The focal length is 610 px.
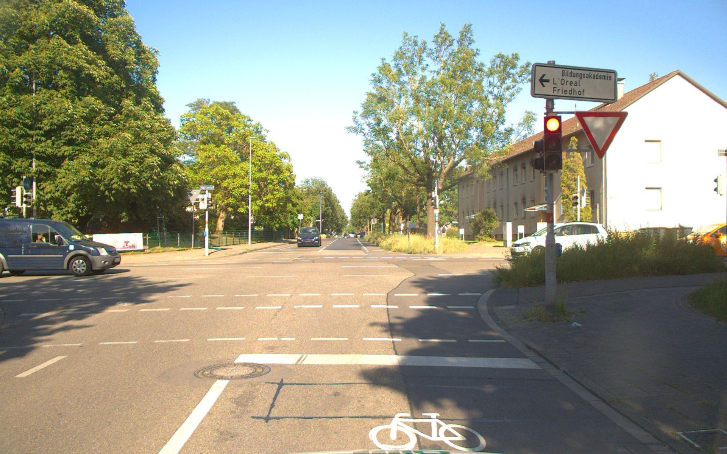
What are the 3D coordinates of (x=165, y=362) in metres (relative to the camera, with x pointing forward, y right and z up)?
(6.87, -2.30, -1.49)

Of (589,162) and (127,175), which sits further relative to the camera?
(589,162)

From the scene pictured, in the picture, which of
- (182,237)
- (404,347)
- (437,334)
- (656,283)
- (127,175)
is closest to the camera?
(404,347)

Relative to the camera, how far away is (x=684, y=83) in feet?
123

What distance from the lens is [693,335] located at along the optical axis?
308 inches

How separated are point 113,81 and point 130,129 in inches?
144

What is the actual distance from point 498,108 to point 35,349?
33055 mm

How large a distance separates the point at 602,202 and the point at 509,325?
3085 centimetres

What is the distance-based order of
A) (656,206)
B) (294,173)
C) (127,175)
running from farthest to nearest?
(294,173) → (656,206) → (127,175)

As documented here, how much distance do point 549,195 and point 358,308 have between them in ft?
121

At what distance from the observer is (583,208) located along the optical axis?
33.3m

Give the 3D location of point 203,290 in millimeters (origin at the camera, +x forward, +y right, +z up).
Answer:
(14401, -3898, -1510)

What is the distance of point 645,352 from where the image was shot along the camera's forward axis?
7.02 m

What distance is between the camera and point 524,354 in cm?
737

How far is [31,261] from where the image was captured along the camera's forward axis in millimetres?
19184

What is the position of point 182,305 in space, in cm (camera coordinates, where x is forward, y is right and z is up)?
(1177, -360, -151)

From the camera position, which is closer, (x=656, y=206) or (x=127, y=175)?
(x=127, y=175)

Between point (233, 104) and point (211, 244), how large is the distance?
4003cm

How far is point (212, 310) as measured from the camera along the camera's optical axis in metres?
10.9

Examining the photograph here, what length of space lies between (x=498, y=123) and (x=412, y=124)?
241 inches

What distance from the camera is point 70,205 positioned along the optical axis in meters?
30.5

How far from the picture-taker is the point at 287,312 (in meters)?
10.4

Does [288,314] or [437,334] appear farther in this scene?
[288,314]
